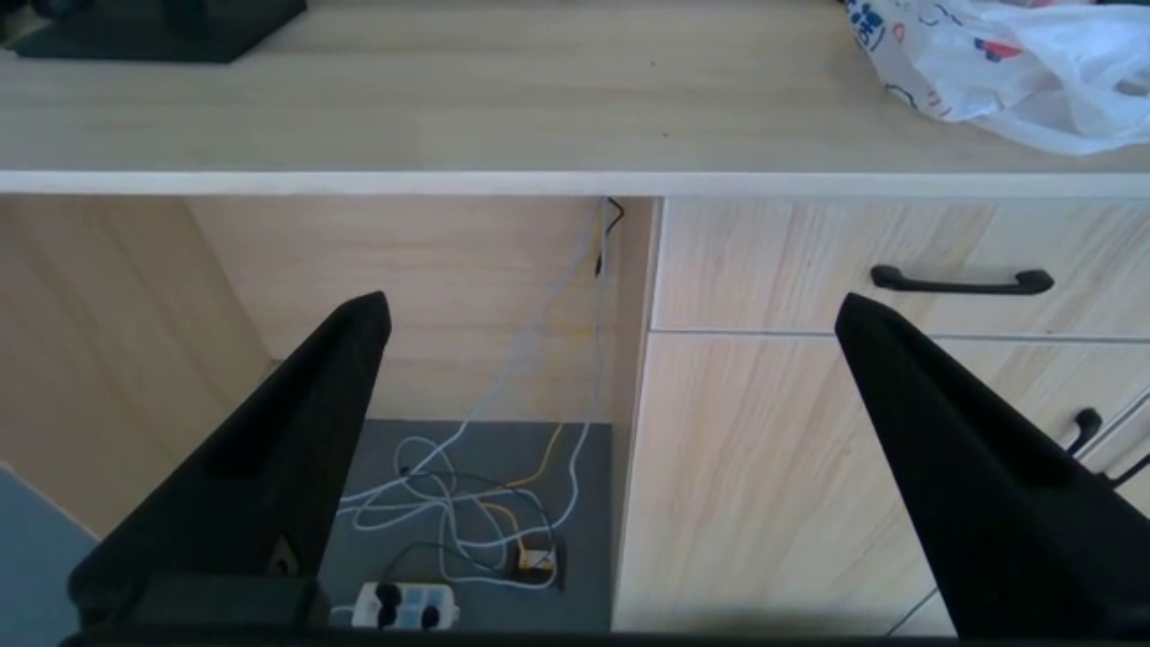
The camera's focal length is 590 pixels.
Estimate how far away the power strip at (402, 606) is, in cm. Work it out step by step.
Real span ≈ 18.8 cm
Edges: (354, 606), (457, 606)
Apparent span = 457 − 354 = 103 px
Distance from the camera = focal length × real span / apparent span = 590 × 18.8 / 103 = 107.7 cm
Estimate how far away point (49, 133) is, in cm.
40.9
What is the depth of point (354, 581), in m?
1.168
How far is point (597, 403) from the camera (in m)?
1.292
